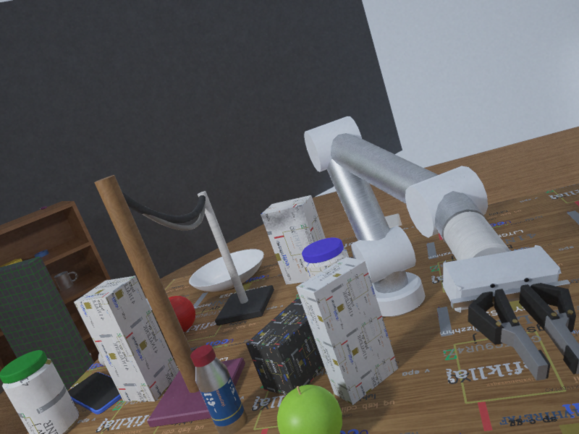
Checking: how far is the jar located at x=39, y=394 from the bowl located at x=221, y=273, in centimeters?
54.6 centimetres

Estimate depth: the bowl located at x=221, y=273. Measure in centimeters.
122.6 centimetres

Between the phone located at x=95, y=393 and the box located at x=348, y=328, what's the distance, in centimeters?
51.3 centimetres

What's the range from the camera to the box located at x=348, y=328, in centimeters?
59.8 centimetres

Need depth of the phone located at x=95, y=393 from the camera. Measure in centimeters.
84.5 centimetres

Could you work out the distance between point x=34, y=370 and point x=236, y=301, in centimeters?
39.3 centimetres

Work out how much farther point x=412, y=301 lies from the camera than point x=565, y=418 does. Measure in centimeters.
28.1 centimetres

